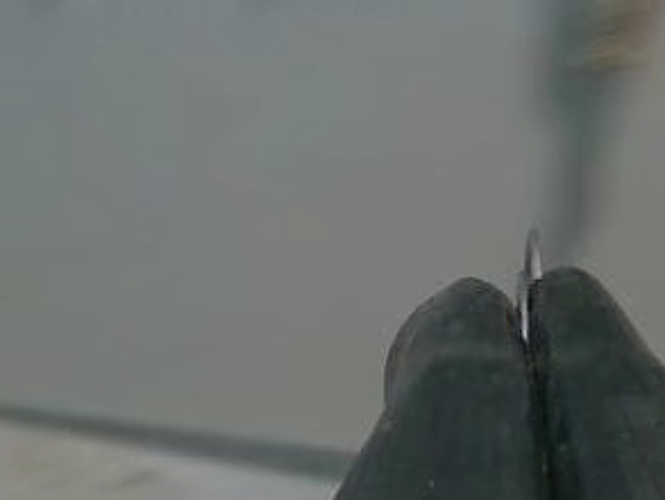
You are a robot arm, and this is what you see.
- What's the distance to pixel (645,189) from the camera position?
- 6.7 inches
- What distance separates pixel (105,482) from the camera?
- 10.4 inches
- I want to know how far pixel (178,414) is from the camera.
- 9.6 inches
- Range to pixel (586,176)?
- 6.9 inches
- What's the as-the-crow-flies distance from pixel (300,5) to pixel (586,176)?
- 2.7 inches
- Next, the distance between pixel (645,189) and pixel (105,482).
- 6.7 inches
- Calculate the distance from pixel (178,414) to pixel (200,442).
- 0.4 inches
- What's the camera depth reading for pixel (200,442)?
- 9.6 inches
